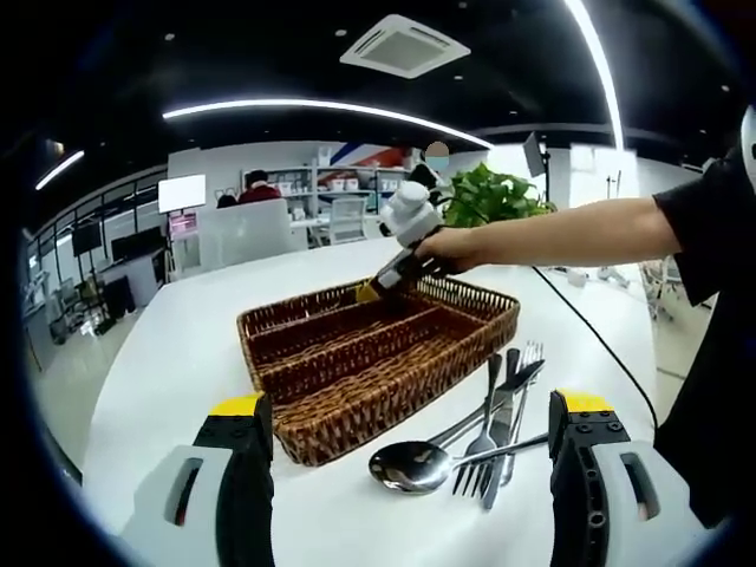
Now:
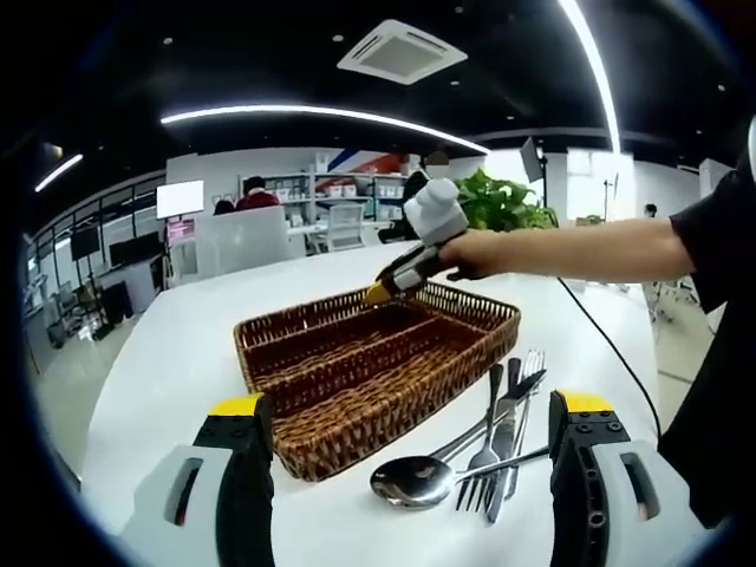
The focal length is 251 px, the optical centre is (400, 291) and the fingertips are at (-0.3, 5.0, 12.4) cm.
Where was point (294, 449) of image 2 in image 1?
[295, 432]
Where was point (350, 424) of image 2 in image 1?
[349, 408]
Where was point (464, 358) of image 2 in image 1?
[463, 347]
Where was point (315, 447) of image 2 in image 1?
[316, 430]
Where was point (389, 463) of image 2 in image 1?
[388, 447]
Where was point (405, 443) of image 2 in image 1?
[404, 429]
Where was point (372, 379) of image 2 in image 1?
[373, 367]
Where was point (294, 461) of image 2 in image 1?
[295, 445]
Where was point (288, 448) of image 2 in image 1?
[289, 431]
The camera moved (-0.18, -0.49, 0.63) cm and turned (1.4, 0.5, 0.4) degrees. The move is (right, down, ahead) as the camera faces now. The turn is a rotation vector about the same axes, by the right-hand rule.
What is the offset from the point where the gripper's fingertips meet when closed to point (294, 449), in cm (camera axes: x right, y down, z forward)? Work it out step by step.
In image 1: (295, 432)
Lens distortion: too large to triangulate
Depth by eye ≈ 13.0 cm
Right of the camera ≈ -6.9 cm
Down from the camera ≈ 10.4 cm
From the fingertips = (right, down, depth) − fingertips = (-6.9, 10.4, 13.0) − (-0.3, 5.0, 12.4) = (-6.6, 5.4, 0.6) cm
Between the fingers? no
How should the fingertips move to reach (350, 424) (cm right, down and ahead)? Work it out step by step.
In image 1: (349, 408)
Lens distortion: too large to triangulate
Depth by eye ≈ 15.6 cm
Right of the camera ≈ -3.5 cm
Down from the camera ≈ 9.4 cm
From the fingertips = (right, down, depth) − fingertips = (-3.5, 9.4, 15.6) − (-0.3, 5.0, 12.4) = (-3.2, 4.4, 3.2) cm
Between the fingers? no
